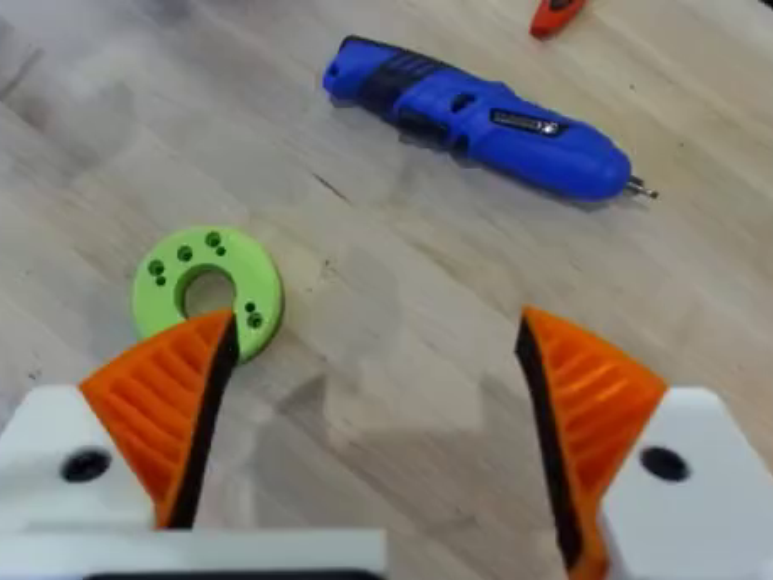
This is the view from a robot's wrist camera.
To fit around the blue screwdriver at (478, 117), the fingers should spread 0.050 m.
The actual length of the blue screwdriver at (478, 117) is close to 0.196 m.
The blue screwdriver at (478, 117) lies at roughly 0.370 m from the camera.
